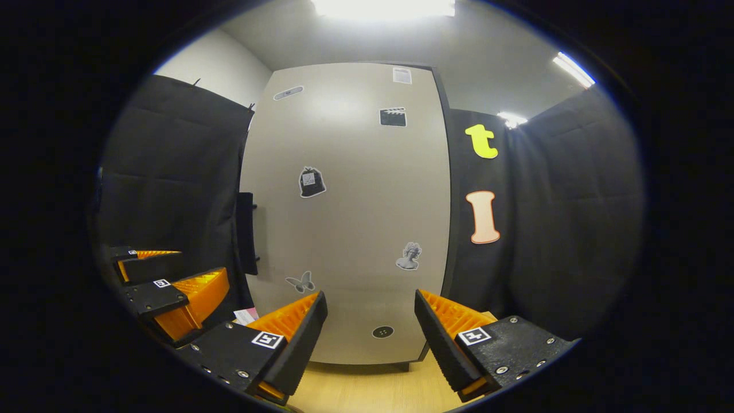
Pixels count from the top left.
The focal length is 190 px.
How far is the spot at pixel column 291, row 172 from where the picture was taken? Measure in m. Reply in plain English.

Maybe 0.226 metres.

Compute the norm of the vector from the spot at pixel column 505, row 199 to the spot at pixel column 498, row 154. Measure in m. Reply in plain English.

Just about 0.337 metres.

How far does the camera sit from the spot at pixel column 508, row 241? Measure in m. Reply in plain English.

Its depth is about 0.709 metres.

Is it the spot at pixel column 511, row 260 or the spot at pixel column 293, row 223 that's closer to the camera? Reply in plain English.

That's the spot at pixel column 293, row 223.

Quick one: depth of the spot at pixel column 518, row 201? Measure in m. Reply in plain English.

Maybe 0.730 metres.

